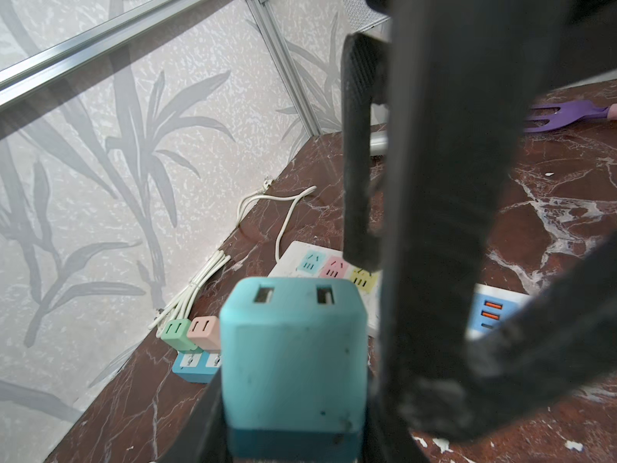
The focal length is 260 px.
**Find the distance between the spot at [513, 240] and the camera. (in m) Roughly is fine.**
I'd estimate 0.30 meters.

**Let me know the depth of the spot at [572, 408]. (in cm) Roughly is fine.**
The depth is 20 centimeters.

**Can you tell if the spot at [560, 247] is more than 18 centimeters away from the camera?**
yep

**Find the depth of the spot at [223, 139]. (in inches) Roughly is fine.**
About 24 inches.

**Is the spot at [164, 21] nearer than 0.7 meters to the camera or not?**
yep

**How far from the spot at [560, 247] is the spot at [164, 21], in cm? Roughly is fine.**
67 centimeters

